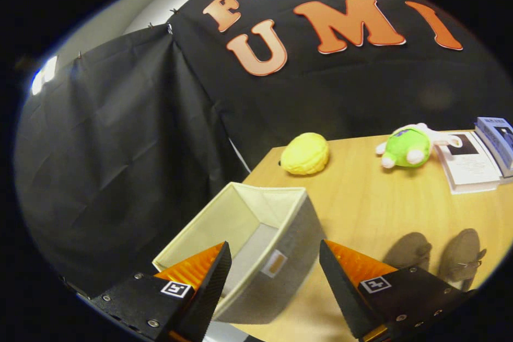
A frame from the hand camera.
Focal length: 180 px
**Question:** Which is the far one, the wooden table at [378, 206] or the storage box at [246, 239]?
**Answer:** storage box

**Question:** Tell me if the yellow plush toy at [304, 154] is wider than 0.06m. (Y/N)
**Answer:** Y

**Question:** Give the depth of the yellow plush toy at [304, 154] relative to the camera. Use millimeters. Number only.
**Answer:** 529

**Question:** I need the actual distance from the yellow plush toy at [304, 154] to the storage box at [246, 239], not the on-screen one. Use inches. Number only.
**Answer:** 12.7

